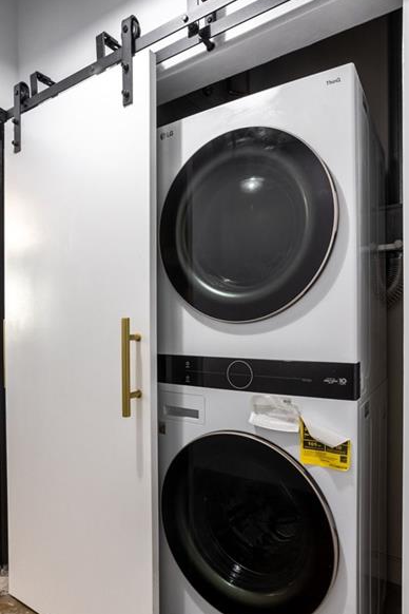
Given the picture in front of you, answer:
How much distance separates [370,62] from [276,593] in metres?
2.17

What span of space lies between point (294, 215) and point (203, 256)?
12.4 inches

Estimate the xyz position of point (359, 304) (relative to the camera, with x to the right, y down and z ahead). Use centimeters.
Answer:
(41, -1, 105)

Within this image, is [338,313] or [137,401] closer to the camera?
[338,313]

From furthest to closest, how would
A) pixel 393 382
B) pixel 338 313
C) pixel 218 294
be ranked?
pixel 393 382
pixel 218 294
pixel 338 313

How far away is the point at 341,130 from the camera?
1.06 meters

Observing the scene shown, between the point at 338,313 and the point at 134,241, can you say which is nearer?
the point at 338,313

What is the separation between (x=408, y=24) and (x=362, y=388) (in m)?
0.91

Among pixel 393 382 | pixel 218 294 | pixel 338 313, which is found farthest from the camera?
pixel 393 382

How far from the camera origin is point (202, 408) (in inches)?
49.6

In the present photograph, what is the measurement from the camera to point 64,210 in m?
1.50

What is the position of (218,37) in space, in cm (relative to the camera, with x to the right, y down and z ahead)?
(4, -85, 129)

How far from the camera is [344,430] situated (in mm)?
1021

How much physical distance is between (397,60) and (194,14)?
1029 millimetres

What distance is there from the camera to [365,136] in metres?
1.17

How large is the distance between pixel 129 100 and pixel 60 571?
1.73 m

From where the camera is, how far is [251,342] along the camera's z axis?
3.87 feet

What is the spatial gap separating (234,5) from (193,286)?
0.88 m

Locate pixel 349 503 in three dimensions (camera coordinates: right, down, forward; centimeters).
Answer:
(38, 52, 102)

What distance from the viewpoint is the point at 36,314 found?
5.24 feet

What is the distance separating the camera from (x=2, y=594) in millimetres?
1696

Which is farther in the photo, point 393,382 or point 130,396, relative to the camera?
point 393,382

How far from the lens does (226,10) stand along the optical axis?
1297 millimetres
